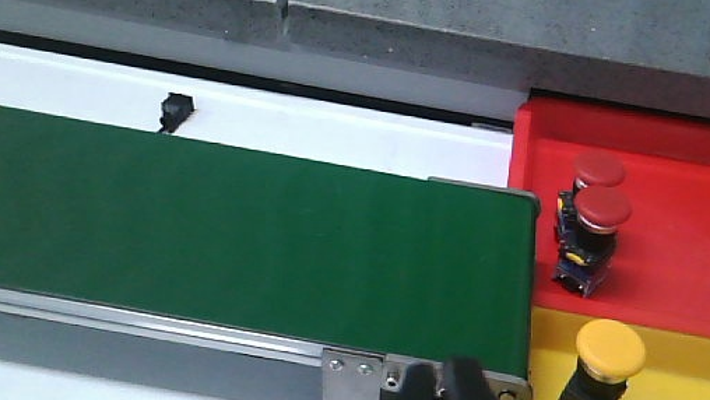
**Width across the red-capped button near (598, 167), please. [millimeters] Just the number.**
35

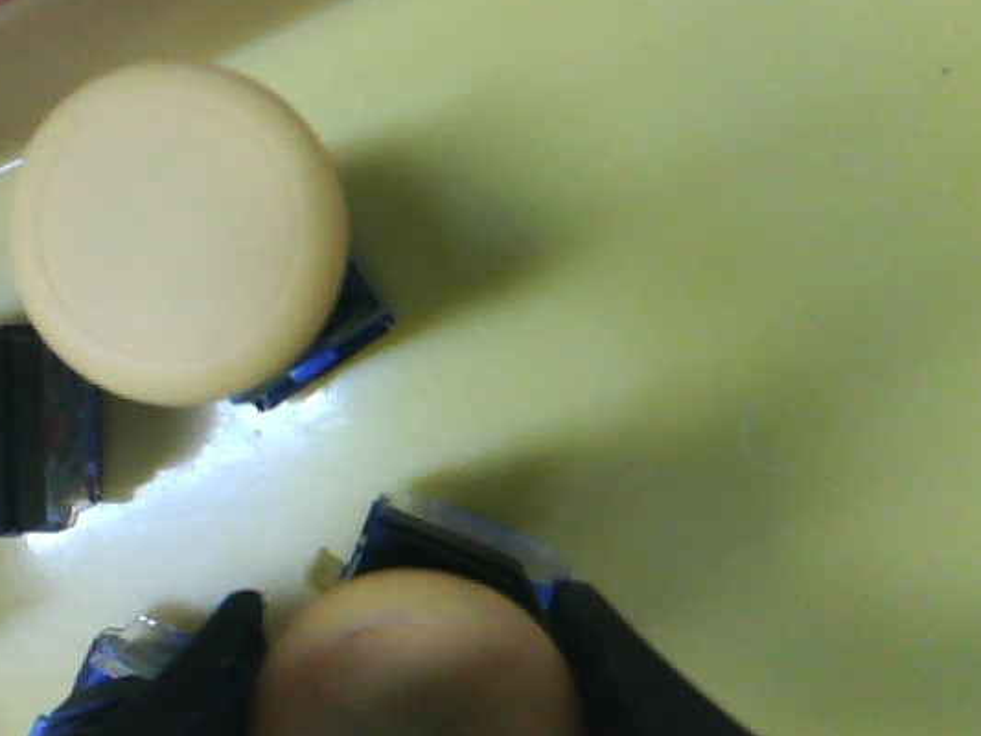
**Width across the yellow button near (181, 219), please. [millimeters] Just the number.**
38

